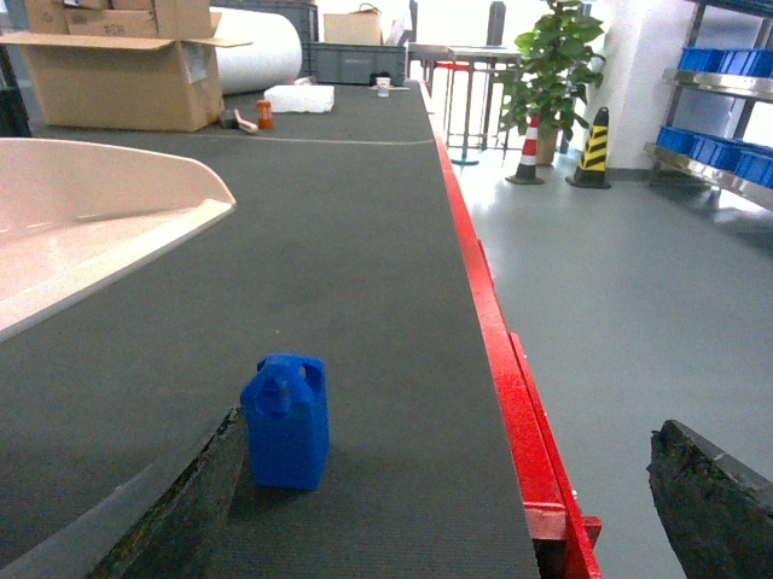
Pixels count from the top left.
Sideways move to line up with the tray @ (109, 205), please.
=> left by 20.9 centimeters
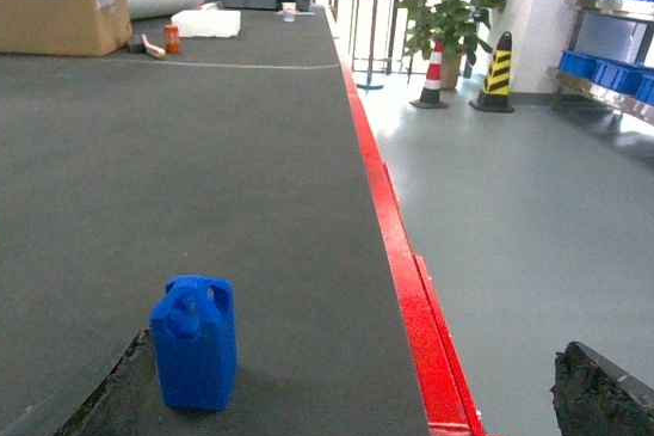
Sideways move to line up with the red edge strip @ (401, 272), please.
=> right by 9.2 centimeters
